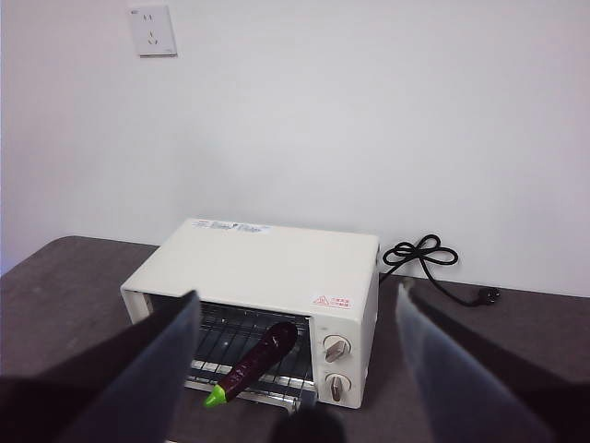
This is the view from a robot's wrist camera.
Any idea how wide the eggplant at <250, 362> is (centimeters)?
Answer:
Roughly 3.8 cm.
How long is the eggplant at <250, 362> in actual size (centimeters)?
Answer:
Roughly 15.5 cm.
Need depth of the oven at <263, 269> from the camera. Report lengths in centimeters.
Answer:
Roughly 63.3 cm.
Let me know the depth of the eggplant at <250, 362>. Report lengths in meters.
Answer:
Roughly 0.590 m.
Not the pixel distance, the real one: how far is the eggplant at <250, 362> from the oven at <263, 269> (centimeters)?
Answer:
Roughly 13.5 cm.
